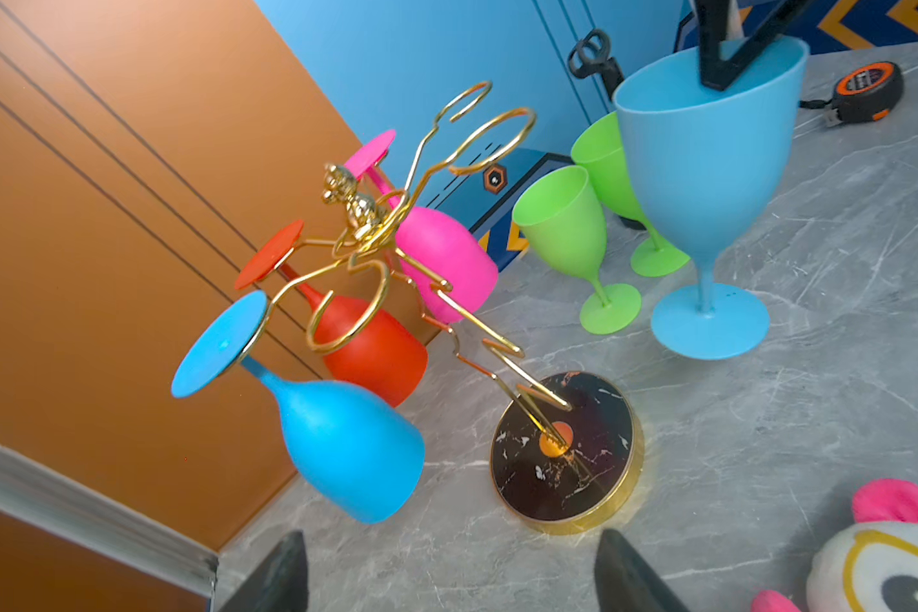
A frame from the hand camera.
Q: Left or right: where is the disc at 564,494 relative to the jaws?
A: right
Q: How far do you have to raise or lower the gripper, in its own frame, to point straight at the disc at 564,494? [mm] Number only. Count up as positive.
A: -226
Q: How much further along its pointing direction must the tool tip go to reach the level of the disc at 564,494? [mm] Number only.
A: 215
